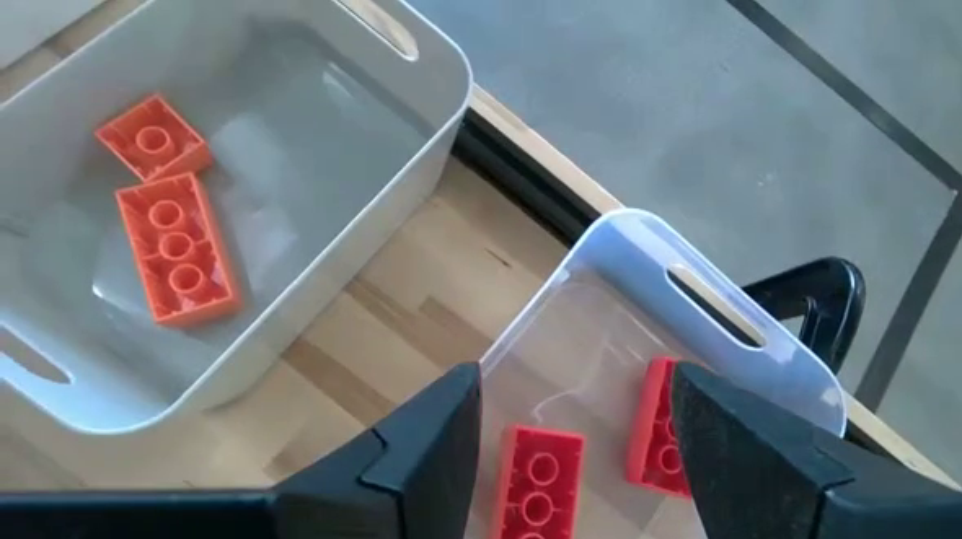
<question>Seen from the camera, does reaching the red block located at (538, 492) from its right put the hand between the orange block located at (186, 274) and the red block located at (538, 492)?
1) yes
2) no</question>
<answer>2</answer>
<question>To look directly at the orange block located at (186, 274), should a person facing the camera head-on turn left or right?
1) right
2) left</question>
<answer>1</answer>
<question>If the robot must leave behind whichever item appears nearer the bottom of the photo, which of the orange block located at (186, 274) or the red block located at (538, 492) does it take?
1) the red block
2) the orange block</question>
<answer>2</answer>
